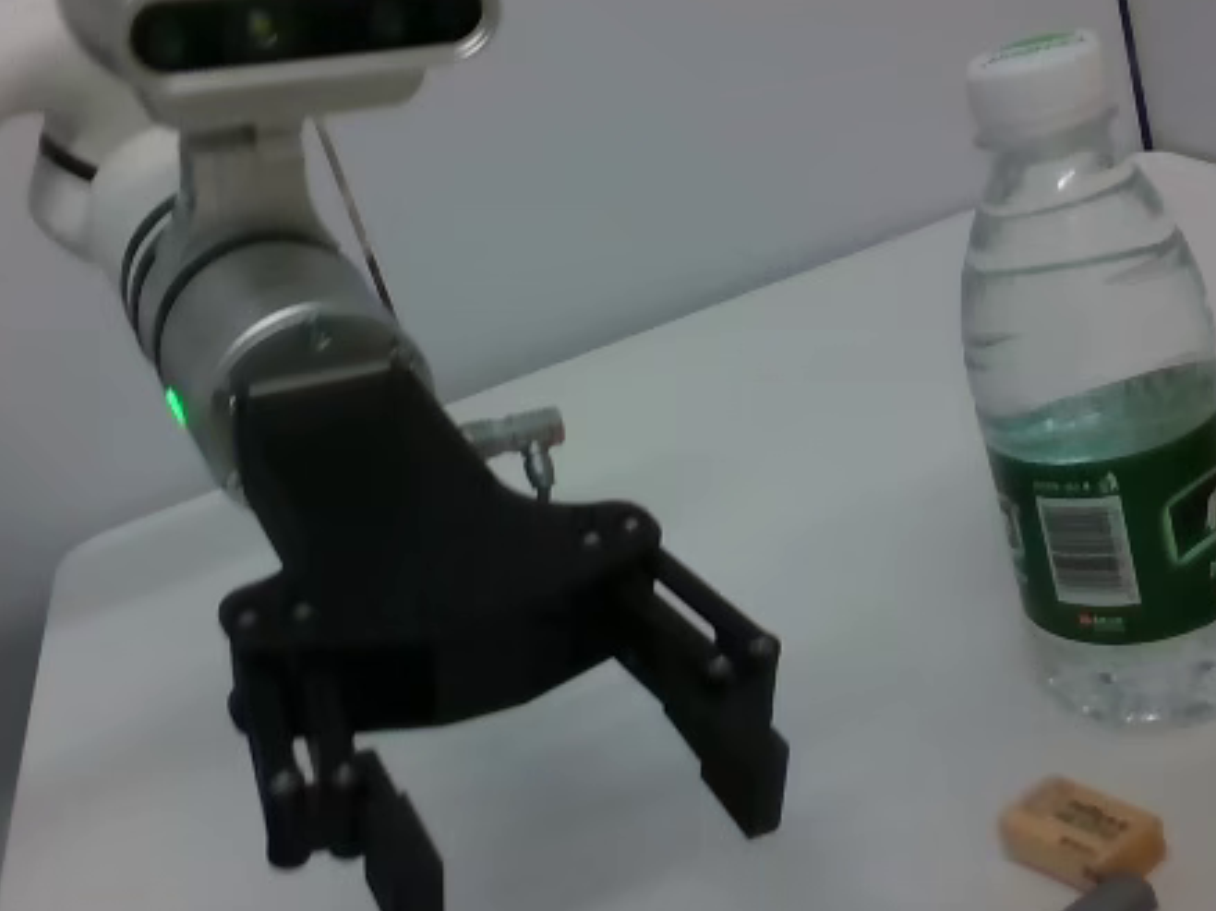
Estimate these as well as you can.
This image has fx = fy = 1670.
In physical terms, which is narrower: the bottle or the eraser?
eraser
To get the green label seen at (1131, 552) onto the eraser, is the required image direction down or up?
down
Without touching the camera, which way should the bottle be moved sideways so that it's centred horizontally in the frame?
left
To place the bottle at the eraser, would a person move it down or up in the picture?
down
